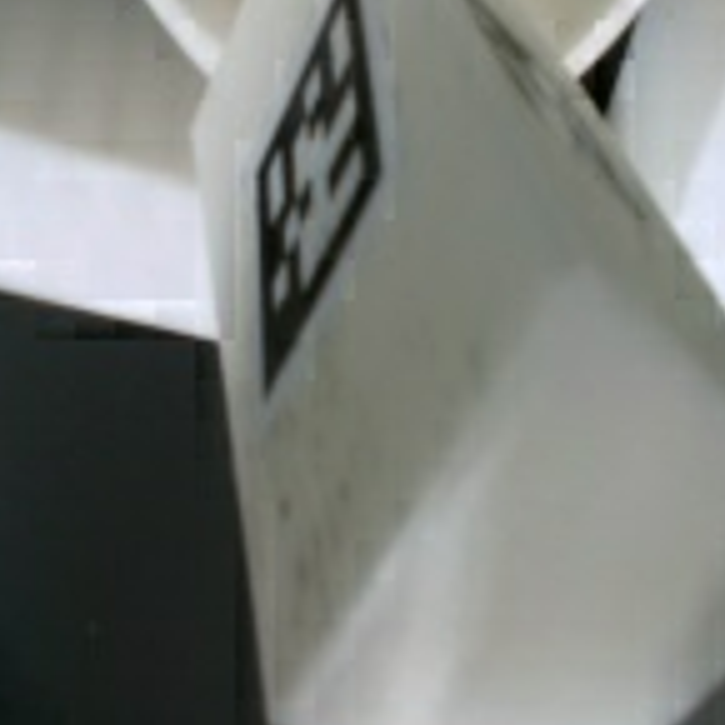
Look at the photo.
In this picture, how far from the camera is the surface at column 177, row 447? 20.4 cm.
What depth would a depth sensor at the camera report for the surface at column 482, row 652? 6.3 cm.
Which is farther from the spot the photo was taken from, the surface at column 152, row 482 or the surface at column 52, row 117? The surface at column 152, row 482.
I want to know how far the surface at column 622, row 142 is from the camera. 16.3 cm.
